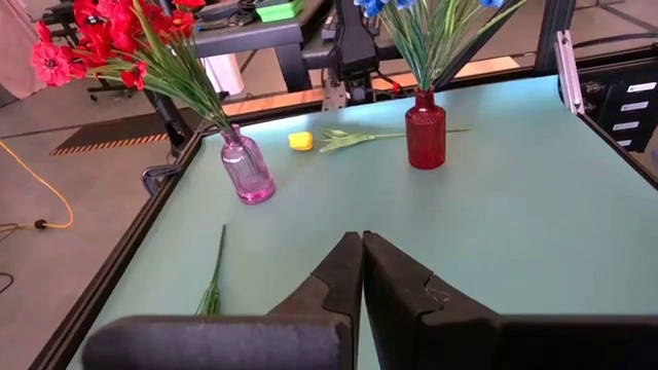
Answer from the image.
width (the pink vase at [249, 169]): 5.8 cm
the dark red vase at [426, 130] physical width: 5.7 cm
the pink vase at [249, 169] ↔ the loose yellow tulip at [299, 141] distance: 14.7 cm
closer one (the dark red vase at [426, 130], the loose yellow tulip at [299, 141]): the dark red vase
